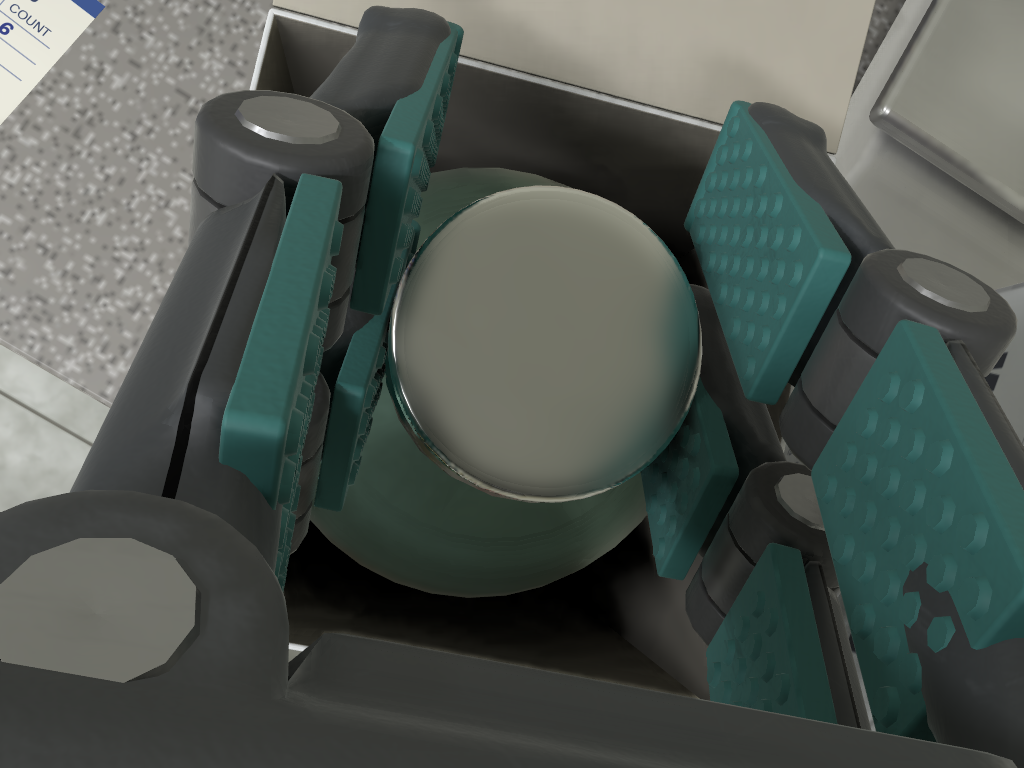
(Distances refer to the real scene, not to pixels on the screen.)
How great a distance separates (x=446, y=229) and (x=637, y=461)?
38 mm

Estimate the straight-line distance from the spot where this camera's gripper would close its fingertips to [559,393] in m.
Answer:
0.019

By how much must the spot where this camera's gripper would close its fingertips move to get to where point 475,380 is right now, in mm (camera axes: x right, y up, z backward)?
(-10, -14, 11)

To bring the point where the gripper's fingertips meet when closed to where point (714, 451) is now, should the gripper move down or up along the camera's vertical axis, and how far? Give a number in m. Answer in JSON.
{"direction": "down", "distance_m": 0.023}

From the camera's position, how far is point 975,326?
0.282ft

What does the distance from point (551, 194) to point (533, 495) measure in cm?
3.9

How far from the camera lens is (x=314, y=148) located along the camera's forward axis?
3.17 inches

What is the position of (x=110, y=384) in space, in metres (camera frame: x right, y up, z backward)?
(-0.185, 0.000, -0.429)

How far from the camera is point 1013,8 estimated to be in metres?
0.388

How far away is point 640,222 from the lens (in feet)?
0.398

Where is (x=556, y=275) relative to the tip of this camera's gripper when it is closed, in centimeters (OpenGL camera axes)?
(0.0, -0.1, 0.9)

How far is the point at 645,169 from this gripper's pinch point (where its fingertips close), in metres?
0.080

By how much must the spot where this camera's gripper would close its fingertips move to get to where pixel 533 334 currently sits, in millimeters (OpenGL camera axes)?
(-3, -8, 10)

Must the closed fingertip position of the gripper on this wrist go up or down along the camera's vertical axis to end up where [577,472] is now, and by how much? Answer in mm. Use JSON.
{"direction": "down", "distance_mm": 26}

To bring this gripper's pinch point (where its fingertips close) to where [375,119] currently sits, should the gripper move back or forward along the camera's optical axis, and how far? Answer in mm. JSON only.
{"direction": "back", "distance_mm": 33}

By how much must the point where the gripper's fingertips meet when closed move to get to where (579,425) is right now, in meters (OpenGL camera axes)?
(0.003, -0.020, 0.010)

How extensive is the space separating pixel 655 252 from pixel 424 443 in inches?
1.53

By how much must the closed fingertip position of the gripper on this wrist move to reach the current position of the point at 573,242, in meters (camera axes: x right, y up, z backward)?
(0.002, 0.004, 0.008)

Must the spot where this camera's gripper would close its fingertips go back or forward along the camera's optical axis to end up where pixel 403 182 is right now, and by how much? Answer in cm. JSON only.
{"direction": "back", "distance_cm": 3.7}

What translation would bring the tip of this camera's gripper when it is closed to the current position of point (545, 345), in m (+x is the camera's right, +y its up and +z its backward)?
(-0.001, -0.010, 0.010)
